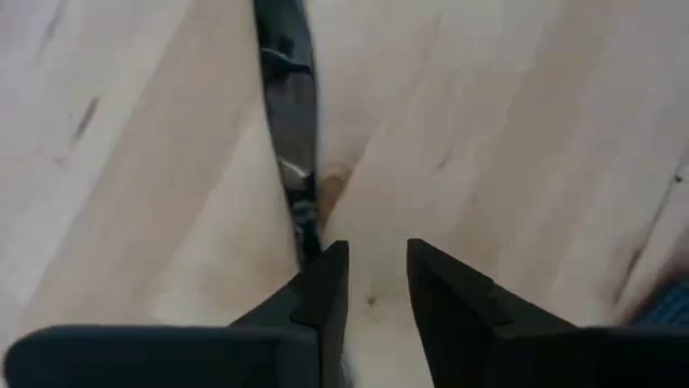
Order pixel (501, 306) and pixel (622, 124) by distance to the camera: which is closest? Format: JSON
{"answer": "pixel (501, 306)"}

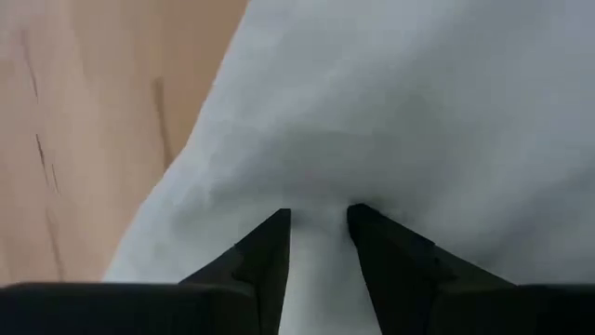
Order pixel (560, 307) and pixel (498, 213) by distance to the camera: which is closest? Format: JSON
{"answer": "pixel (560, 307)"}

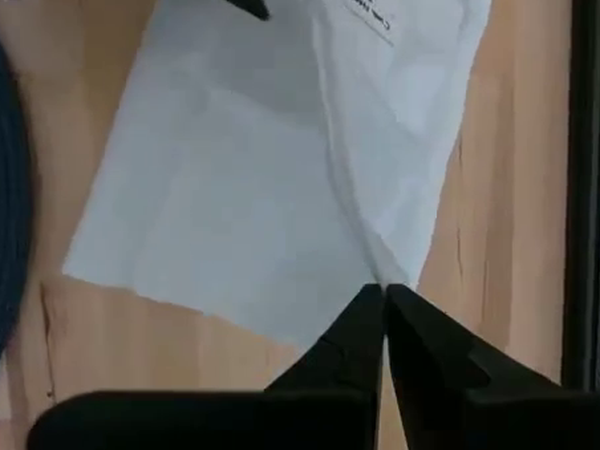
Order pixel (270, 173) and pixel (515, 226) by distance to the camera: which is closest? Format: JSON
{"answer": "pixel (270, 173)"}

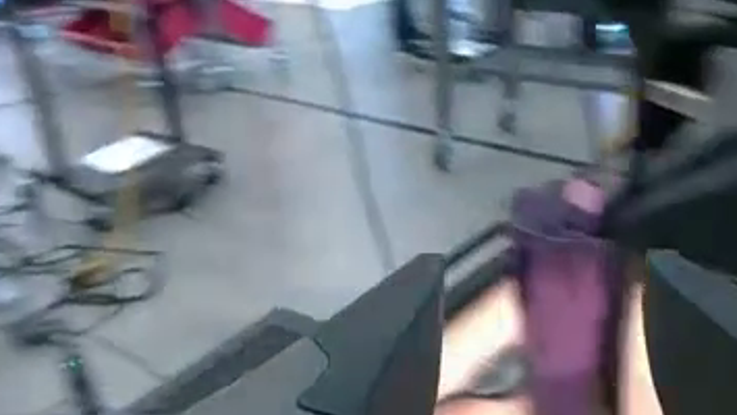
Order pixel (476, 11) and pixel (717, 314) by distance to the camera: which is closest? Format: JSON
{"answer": "pixel (717, 314)"}

